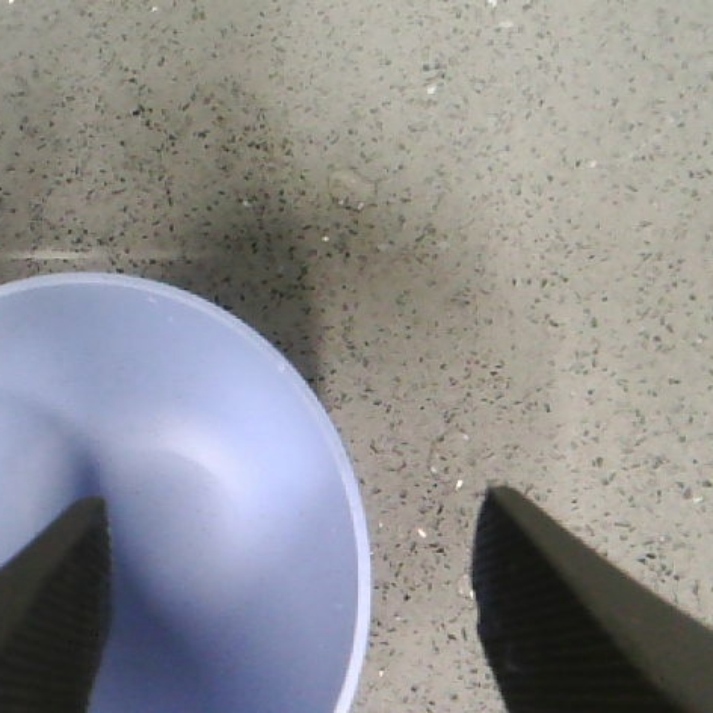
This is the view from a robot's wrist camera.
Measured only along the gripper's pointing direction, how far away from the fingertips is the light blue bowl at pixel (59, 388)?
10.1 cm.
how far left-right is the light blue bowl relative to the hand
6.9 cm left.
